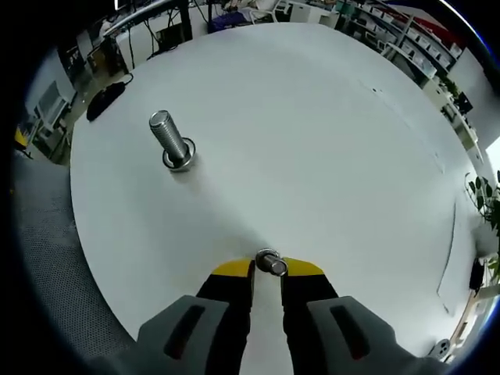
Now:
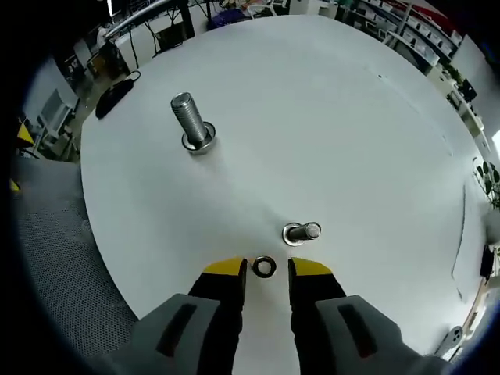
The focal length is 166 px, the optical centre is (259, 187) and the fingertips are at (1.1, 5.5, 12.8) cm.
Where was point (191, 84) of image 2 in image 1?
[180, 93]
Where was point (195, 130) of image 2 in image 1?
[175, 148]
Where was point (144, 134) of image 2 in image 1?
[130, 144]
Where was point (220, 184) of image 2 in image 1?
[202, 201]
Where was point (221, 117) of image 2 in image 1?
[207, 126]
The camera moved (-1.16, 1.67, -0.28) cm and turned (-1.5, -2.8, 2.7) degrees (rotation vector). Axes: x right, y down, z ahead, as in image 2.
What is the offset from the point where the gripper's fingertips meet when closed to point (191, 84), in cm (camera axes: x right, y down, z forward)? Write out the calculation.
Match in image 1: (180, 93)
Lens distortion: too large to triangulate
Depth ≈ 20.9 cm
Right of the camera ≈ -10.8 cm
Down from the camera ≈ -16.2 cm
Offset = (right, down, depth) - fingertips = (-10.8, -16.2, 20.9) - (1.1, 5.5, 12.8) = (-11.9, -21.7, 8.1) cm
Would closing now pinch that exact spot? no
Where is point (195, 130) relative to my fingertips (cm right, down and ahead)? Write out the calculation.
Match in image 1: (175, 148)
Lens distortion: too large to triangulate
Depth ≈ 13.5 cm
Right of the camera ≈ -5.8 cm
Down from the camera ≈ -5.1 cm
Offset = (right, down, depth) - fingertips = (-5.8, -5.1, 13.5) - (1.1, 5.5, 12.8) = (-6.9, -10.6, 0.7) cm
Would closing now pinch that exact spot? no
